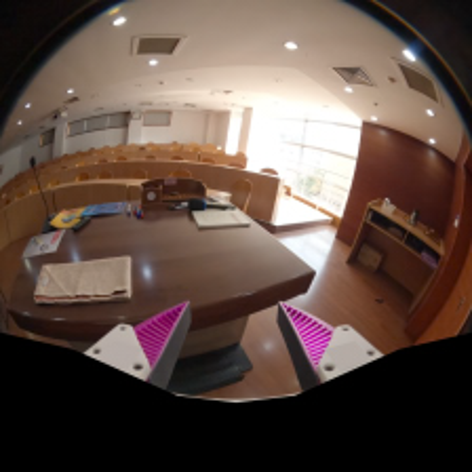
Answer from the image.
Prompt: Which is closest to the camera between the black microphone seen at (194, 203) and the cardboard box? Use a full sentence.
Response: In the depth comparison of the black microphone seen at (194, 203) and the cardboard box, the closer one is the black microphone.

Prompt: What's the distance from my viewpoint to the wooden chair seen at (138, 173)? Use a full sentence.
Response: The camera depth at the wooden chair seen at (138, 173) is 2648 millimeters.

